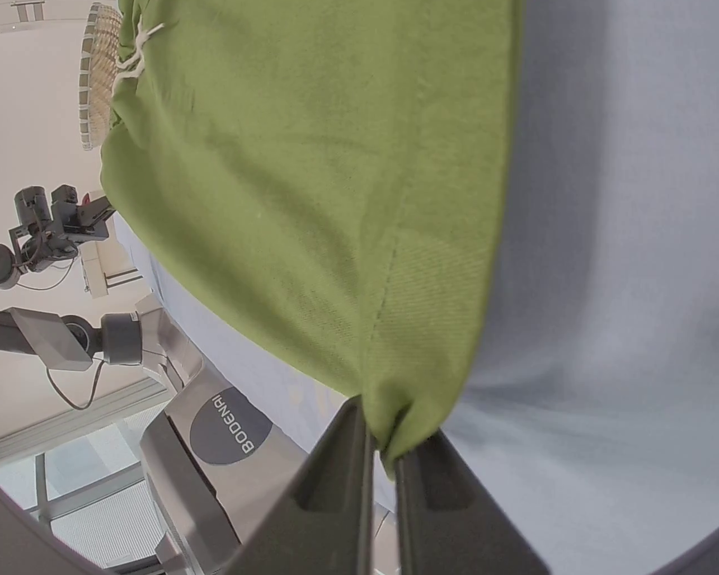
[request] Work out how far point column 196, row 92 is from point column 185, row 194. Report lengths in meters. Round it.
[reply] The distance is about 0.06 m.
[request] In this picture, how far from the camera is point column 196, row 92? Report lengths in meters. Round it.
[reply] It's roughly 0.12 m from the lens.
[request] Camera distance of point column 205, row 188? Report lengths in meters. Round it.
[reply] 0.14 m or so.
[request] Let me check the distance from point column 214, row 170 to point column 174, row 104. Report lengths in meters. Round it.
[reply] Estimated: 0.07 m.
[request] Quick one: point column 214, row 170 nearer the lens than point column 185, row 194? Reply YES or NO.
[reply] YES
